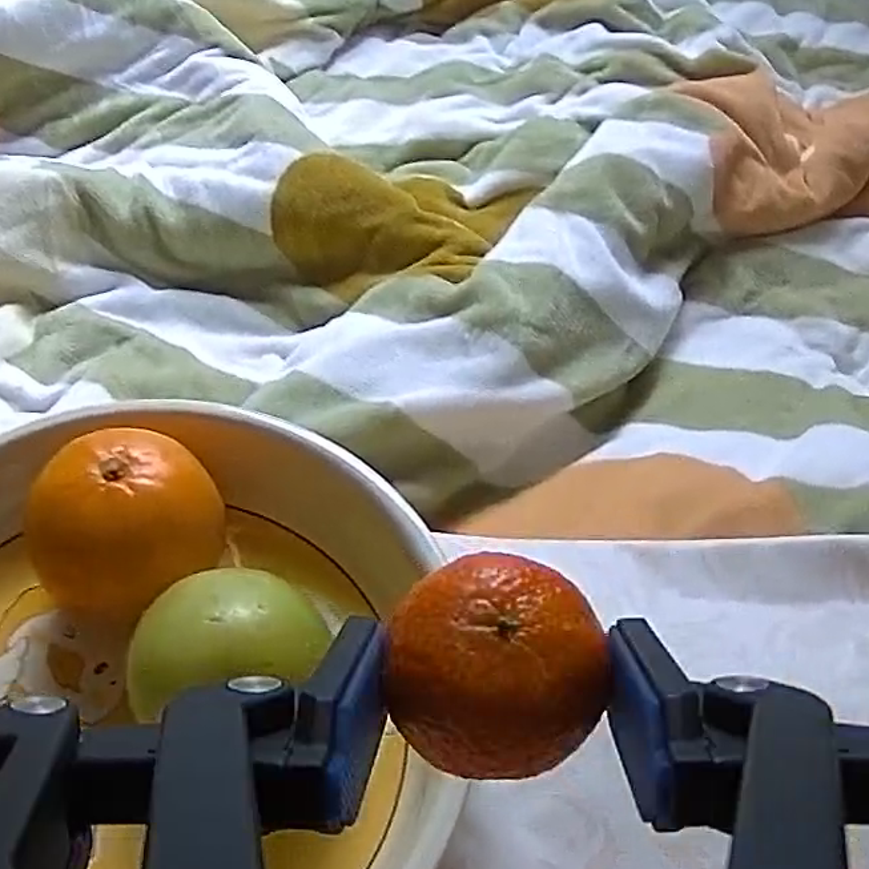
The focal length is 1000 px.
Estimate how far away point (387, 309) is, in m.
0.575
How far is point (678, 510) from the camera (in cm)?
48.1
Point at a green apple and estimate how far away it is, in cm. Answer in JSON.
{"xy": [221, 623], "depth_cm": 21.9}
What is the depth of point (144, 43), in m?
0.815
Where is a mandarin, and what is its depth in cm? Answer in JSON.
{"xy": [494, 683], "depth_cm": 12.3}
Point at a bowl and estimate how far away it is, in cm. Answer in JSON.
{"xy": [310, 515], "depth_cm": 28.8}
